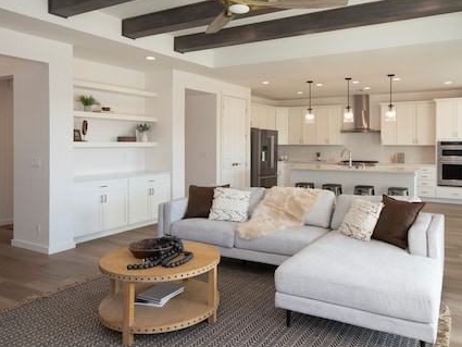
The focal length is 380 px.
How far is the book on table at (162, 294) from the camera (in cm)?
287.9
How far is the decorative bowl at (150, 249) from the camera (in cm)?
283.4
